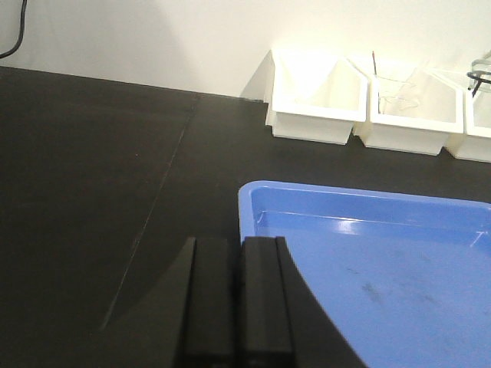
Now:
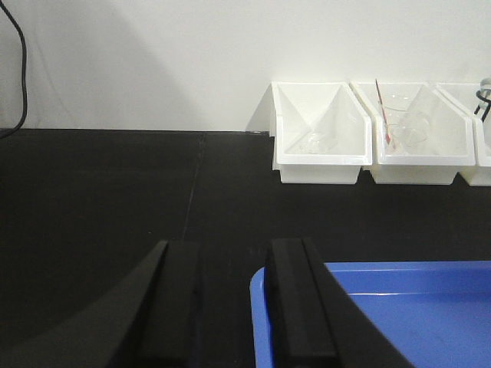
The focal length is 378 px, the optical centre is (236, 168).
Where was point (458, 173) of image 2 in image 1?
[444, 148]
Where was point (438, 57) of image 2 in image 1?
[432, 42]
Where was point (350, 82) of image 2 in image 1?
[348, 57]
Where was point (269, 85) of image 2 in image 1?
[269, 51]
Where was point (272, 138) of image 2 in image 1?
[266, 103]
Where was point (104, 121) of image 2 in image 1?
[99, 69]
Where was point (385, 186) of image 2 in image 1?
[374, 150]
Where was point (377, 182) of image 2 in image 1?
[366, 145]
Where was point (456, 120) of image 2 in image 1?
[447, 92]
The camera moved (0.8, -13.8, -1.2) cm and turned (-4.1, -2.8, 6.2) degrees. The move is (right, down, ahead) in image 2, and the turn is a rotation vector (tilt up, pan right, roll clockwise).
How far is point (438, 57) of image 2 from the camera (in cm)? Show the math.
Match in image 1: (432, 42)
Lens distortion: small
Without the rotation = (432, 42) rotated by (4.1, 2.8, -6.2) degrees = (445, -16)
Parallax in y = -16 - 57 = -73 px
Pixels from centre = -16 - 168 = -184 px
Depth = (focal length * move down - pixels from centre * move ahead) / parallax = (378 * (-13.8) - (-184) * (-1.2)) / (-73) = (-5216.4 - 220.8) / (-73) = -5437.2 / (-73) = 74.5 cm
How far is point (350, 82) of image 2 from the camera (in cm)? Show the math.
Match in image 1: (348, 57)
Lens distortion: small
Without the rotation = (348, 57) rotated by (4.1, 2.8, -6.2) degrees = (357, 12)
Parallax in y = 12 - 82 = -70 px
Pixels from centre = 12 - 168 = -156 px
Depth = (focal length * move down - pixels from centre * move ahead) / parallax = (378 * (-13.8) - (-156) * (-1.2)) / (-70) = (-5216.4 - 187.2) / (-70) = -5403.6 / (-70) = 77.2 cm
